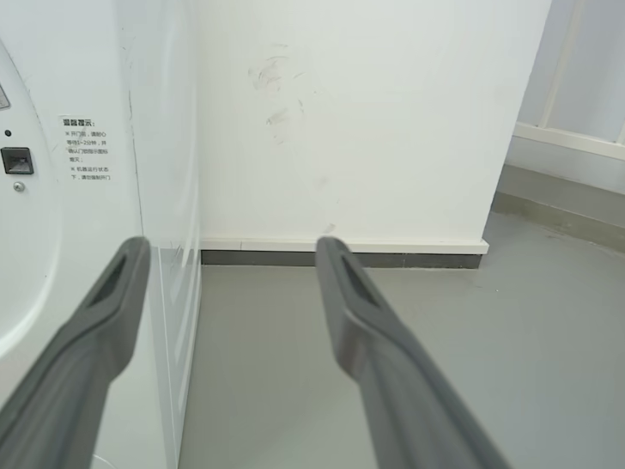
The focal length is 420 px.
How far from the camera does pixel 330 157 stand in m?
0.99

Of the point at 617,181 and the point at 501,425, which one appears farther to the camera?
the point at 617,181

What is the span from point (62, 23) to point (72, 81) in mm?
36

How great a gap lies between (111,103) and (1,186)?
13.3cm

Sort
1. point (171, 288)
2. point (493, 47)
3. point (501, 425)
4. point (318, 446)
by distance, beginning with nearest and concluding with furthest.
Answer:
point (171, 288), point (318, 446), point (501, 425), point (493, 47)

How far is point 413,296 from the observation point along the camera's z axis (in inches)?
40.96

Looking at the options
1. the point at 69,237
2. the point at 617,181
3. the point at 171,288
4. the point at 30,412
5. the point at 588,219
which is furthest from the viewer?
the point at 617,181

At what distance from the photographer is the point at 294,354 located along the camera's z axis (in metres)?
0.83

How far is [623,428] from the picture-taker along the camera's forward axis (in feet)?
2.56

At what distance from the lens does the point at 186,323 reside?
0.66 meters

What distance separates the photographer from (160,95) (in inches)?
15.64

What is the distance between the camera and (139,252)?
3.88 inches

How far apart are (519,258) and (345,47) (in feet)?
2.43

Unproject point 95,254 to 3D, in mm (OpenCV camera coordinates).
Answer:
(-180, 17, 329)

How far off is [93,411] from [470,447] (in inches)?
2.43

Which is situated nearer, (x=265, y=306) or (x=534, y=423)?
(x=534, y=423)

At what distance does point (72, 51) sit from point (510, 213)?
146.4cm

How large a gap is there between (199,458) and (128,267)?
0.63m

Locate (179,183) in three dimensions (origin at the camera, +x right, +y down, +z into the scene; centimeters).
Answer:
(-17.7, -6.9, 54.5)

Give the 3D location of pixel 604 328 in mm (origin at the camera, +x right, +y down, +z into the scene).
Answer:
(605, 197, 1013)

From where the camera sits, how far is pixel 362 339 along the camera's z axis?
9.0cm

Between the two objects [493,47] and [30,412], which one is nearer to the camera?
[30,412]

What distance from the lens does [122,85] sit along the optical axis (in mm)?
272
